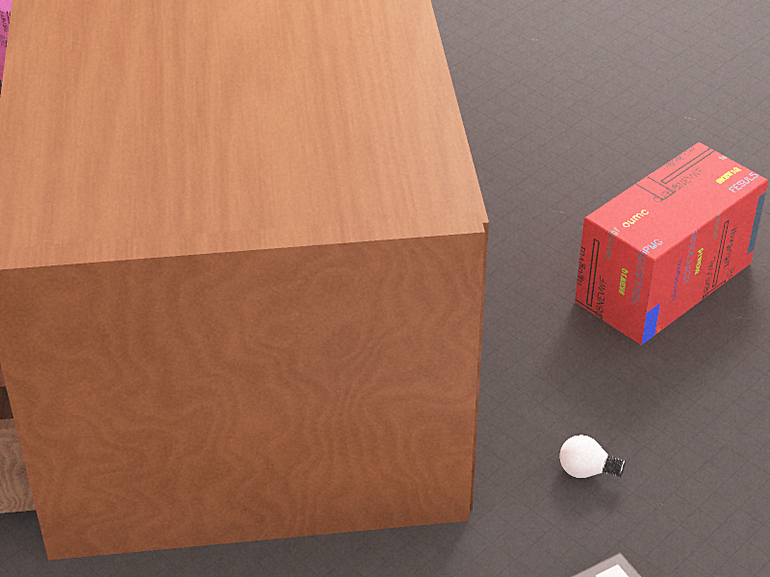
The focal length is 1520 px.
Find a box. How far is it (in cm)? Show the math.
Pixel: (669, 241)
Opposite edges: (580, 305), (757, 174)
Size in the image = sqrt((757 - 580)^2 + (305 - 174)^2) = 220 px
Real size ≈ 15.6 cm
Distance from the camera = focal length * real size / size in the image = 1520 * 15.6 / 220 = 107.8 cm
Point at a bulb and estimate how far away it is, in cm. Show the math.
Pixel: (588, 458)
Opposite edges: (592, 439), (592, 474)
Size in the image = 474 - 439 = 35 px
Real size ≈ 2.2 cm
Distance from the camera = focal length * real size / size in the image = 1520 * 2.2 / 35 = 95.5 cm
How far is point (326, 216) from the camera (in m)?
0.804
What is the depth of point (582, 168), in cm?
121.9
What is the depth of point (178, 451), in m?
0.879
